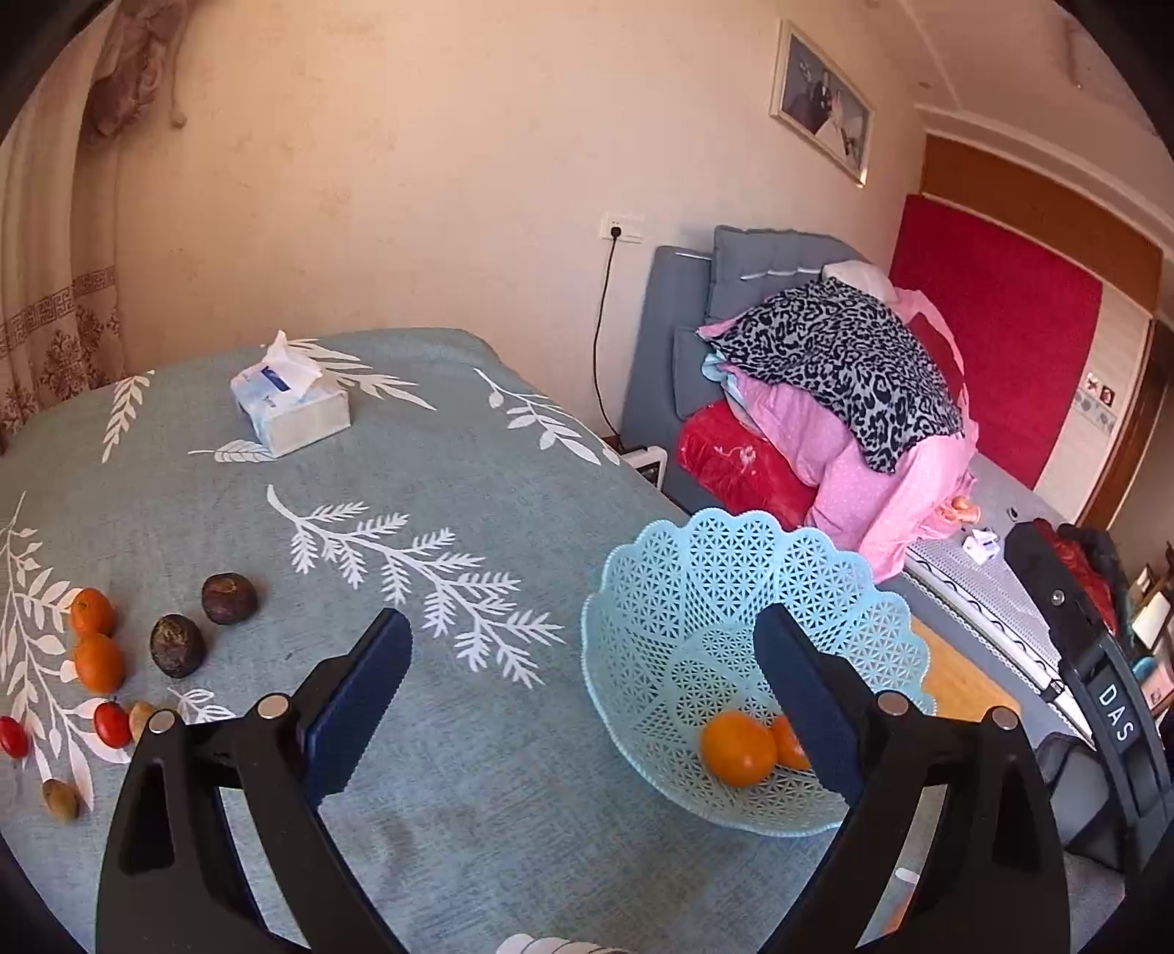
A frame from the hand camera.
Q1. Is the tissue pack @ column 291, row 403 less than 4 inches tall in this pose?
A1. Yes.

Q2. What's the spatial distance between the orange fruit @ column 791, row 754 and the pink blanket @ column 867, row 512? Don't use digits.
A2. Forty-three inches.

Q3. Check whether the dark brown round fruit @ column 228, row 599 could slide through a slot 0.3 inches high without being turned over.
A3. No.

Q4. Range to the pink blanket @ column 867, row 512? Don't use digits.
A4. Forty-one inches.

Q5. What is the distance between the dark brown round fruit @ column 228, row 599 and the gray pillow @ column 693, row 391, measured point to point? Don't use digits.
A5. Sixty inches.

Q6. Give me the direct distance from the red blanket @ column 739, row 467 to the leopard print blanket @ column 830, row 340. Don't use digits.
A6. Twenty-one inches.

